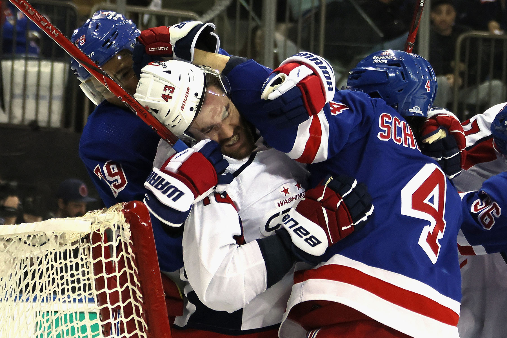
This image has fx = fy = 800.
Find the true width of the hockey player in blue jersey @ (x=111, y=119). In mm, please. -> Around 660 mm across.
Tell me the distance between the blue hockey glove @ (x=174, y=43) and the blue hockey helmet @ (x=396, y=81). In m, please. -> That's roughly 0.743 m.
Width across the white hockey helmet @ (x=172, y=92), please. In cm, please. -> 21.3 cm, roughly.
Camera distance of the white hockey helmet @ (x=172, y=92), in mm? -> Around 2299 mm.
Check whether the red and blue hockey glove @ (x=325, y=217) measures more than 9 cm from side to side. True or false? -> True.
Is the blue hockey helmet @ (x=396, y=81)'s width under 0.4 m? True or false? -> True.
